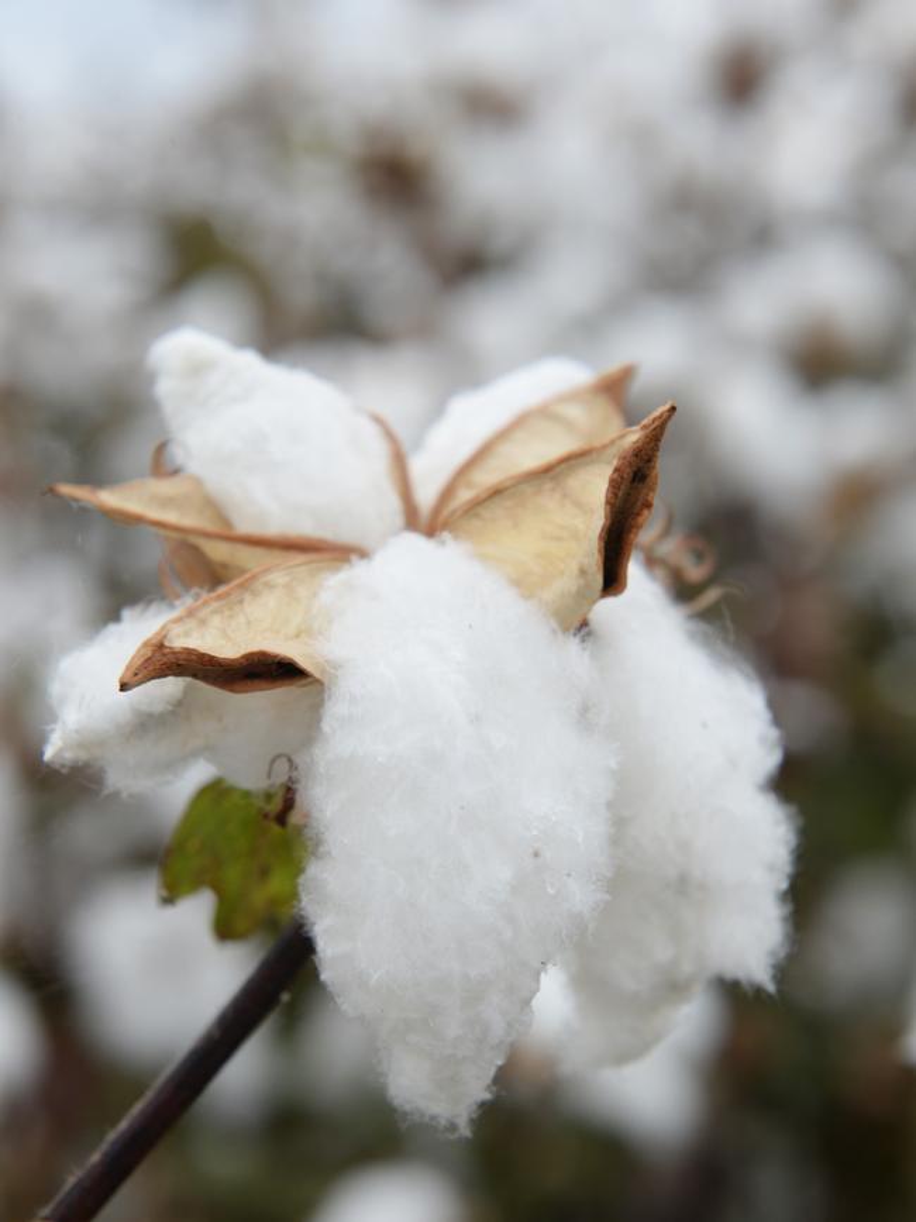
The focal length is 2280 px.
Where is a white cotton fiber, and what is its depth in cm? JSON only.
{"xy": [450, 813], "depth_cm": 20.4}
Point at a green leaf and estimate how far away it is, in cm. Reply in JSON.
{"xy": [236, 857], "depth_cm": 24.3}
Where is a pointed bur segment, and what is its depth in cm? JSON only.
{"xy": [195, 523], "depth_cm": 23.6}
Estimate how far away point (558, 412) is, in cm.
24.6
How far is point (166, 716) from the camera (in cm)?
22.0
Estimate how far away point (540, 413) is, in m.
0.245
